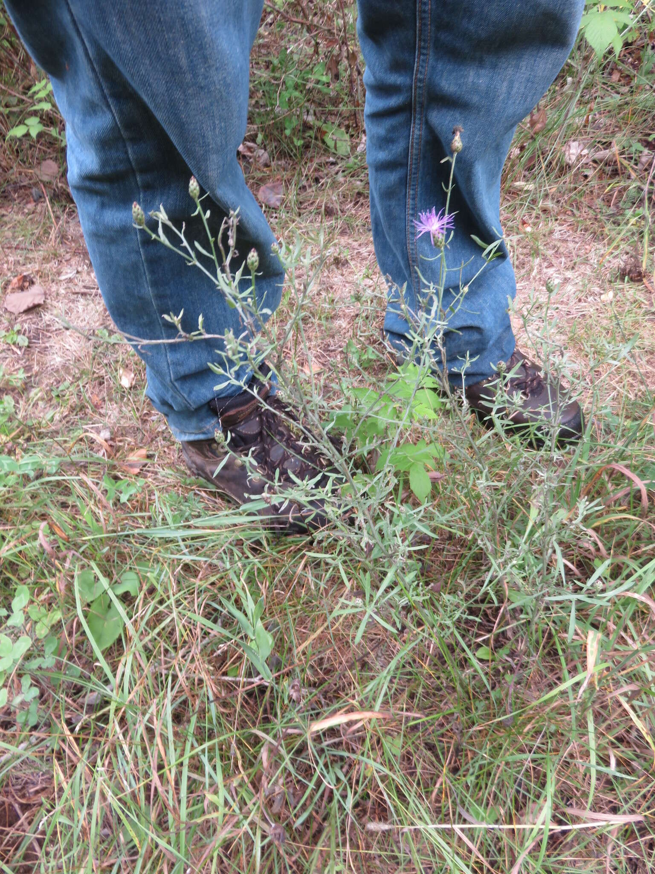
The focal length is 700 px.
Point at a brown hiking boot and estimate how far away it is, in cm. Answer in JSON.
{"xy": [265, 461], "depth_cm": 86.1}
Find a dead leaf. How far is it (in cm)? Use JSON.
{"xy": [344, 719], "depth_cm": 63.2}
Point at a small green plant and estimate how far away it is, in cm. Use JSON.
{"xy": [391, 423], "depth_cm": 80.9}
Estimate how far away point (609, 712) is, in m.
0.666
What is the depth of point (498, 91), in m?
0.757
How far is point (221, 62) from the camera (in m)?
0.590
